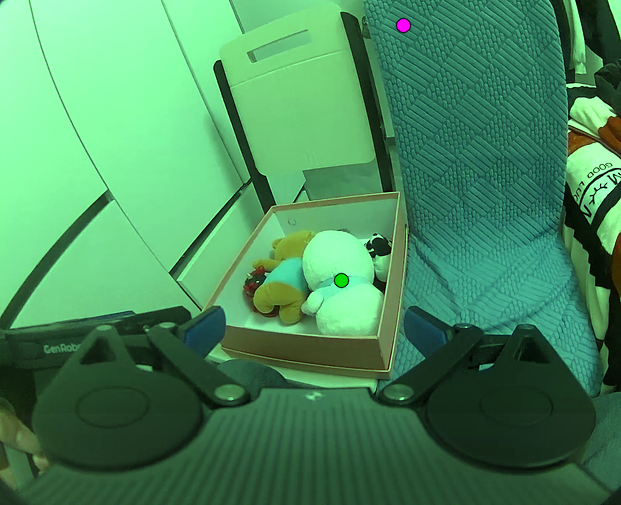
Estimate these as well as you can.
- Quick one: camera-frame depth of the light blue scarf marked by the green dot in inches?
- 16.4 in
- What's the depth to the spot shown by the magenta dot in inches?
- 14.2 in
